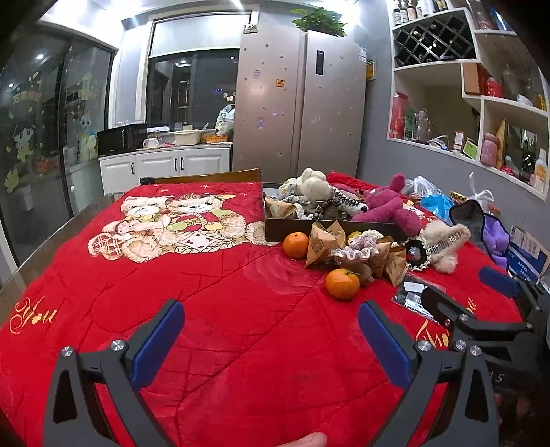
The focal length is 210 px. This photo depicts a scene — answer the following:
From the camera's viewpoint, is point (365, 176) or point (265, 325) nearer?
point (265, 325)

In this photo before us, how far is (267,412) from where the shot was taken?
0.369ft

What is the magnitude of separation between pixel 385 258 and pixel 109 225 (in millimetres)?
483

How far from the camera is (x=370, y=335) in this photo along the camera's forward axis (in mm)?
91

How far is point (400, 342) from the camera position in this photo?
6.6cm

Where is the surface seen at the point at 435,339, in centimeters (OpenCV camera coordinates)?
(18.1, 11.3, 15.7)

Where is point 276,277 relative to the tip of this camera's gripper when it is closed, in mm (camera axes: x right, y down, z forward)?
(7, 15, 122)

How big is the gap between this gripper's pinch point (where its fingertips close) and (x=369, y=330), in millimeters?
65

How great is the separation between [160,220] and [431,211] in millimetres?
726

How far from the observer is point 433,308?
0.358ft

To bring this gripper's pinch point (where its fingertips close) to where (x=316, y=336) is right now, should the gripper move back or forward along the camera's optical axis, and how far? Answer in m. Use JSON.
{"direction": "forward", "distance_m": 0.048}

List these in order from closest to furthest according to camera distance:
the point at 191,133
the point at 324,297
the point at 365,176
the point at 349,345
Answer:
1. the point at 349,345
2. the point at 324,297
3. the point at 365,176
4. the point at 191,133

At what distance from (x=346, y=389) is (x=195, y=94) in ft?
7.891

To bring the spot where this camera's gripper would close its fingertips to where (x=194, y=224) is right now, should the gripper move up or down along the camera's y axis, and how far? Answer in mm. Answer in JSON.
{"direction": "up", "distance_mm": 57}

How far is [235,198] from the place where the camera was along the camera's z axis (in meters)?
0.496

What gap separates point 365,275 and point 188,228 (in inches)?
11.28

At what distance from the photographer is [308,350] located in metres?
0.165

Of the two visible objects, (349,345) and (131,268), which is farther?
(131,268)

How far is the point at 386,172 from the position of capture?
1164mm

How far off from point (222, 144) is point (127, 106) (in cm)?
129.9

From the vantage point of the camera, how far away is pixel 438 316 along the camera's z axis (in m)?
0.101

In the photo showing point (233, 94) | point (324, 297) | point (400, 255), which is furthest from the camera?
point (233, 94)

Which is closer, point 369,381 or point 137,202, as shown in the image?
point 369,381

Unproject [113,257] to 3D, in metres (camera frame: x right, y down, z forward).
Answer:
(-0.235, 0.031, 0.251)

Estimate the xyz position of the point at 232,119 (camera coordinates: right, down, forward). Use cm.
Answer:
(-32.6, -100.6, 159.0)

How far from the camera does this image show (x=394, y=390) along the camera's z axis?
0.119 metres

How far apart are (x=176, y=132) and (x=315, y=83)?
1.234m
